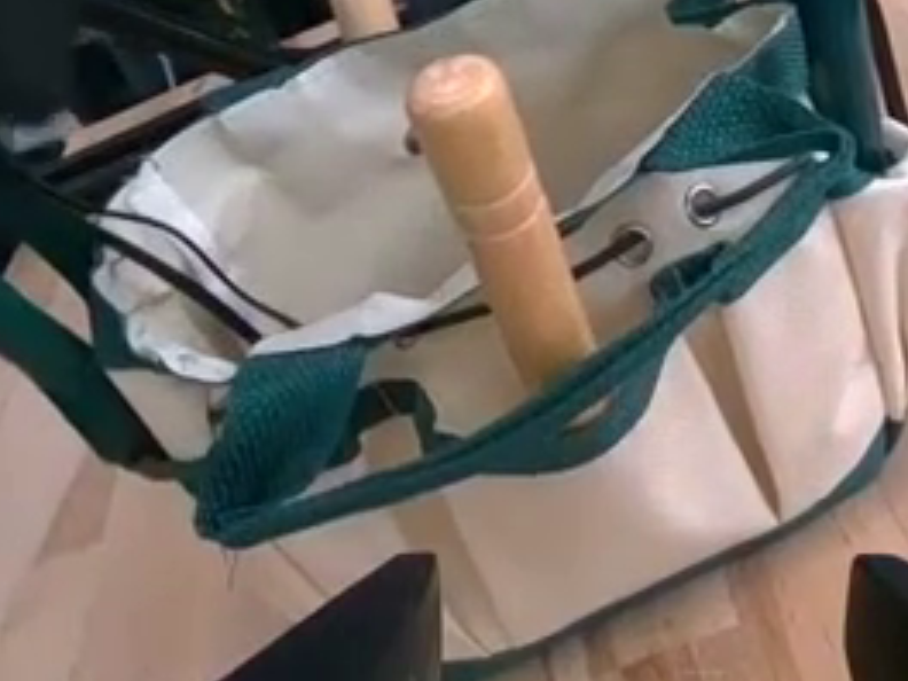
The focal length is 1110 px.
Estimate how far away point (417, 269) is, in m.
0.349
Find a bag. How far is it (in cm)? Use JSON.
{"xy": [355, 435], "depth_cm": 23.7}
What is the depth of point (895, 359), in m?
0.300
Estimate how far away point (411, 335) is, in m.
0.233
